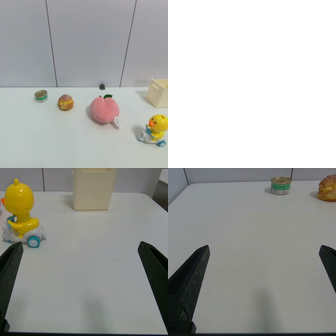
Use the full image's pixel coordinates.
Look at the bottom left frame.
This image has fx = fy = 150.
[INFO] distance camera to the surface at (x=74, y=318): 0.19 metres
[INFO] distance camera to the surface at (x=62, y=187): 0.60 metres
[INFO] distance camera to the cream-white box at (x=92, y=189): 0.43 metres
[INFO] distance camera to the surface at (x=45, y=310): 0.20 metres
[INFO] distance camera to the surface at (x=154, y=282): 0.10 metres
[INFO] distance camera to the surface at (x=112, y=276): 0.26 metres
